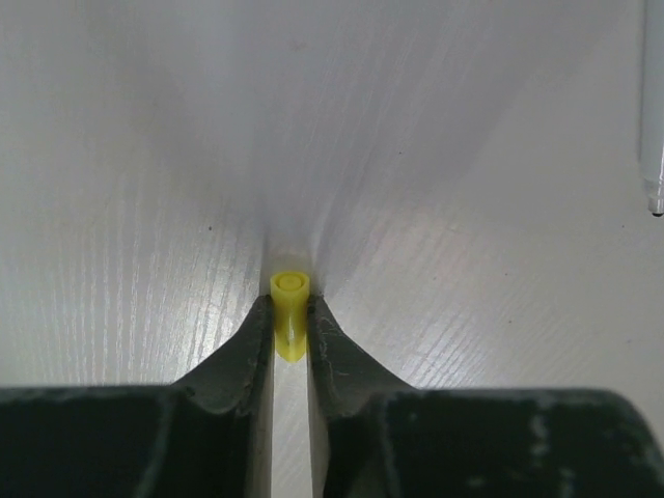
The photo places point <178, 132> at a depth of 11.3 cm.
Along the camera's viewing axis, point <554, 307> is 15.6 cm out.
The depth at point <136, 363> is 16.4 cm.
